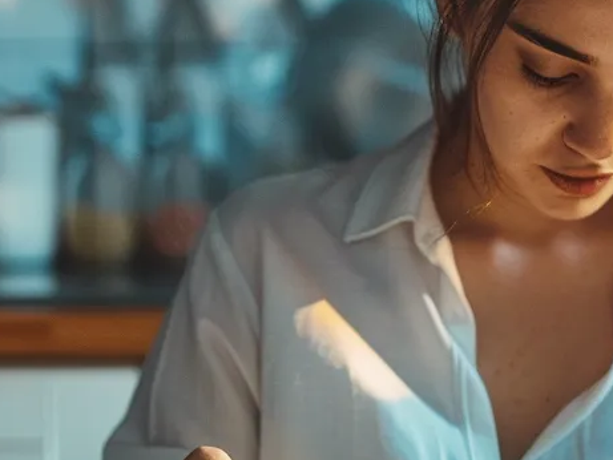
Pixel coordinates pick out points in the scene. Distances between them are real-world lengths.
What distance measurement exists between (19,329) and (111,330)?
4.0 inches

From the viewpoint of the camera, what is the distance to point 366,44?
9.28 ft

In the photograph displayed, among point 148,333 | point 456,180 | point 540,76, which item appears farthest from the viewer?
point 148,333

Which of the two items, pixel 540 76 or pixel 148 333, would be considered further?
pixel 148 333

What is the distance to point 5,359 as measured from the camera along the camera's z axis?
2.36m

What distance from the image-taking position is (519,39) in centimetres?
125

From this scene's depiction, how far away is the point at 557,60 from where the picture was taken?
4.07ft

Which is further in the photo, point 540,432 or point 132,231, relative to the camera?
point 132,231

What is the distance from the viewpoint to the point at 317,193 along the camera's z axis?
1.50 metres

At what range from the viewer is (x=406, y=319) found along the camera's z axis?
1.45 m

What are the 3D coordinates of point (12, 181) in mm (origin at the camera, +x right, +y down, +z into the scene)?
(-383, -64, 2760)

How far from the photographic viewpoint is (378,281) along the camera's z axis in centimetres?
146

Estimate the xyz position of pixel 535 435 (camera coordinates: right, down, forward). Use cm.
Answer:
(16, 14, 144)

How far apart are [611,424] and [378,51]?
1.48 m

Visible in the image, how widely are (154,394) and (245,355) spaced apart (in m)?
0.07

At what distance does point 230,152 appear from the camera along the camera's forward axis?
2.92 metres

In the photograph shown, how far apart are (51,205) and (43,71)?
24 cm

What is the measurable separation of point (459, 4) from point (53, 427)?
3.82ft

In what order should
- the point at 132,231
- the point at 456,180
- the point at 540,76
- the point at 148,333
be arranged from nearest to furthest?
the point at 540,76, the point at 456,180, the point at 148,333, the point at 132,231

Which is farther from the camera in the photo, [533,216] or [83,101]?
[83,101]

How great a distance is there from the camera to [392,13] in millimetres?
2831

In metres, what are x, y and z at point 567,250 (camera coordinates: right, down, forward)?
(0.19, 0.02, 1.51)

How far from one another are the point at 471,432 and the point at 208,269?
219 millimetres
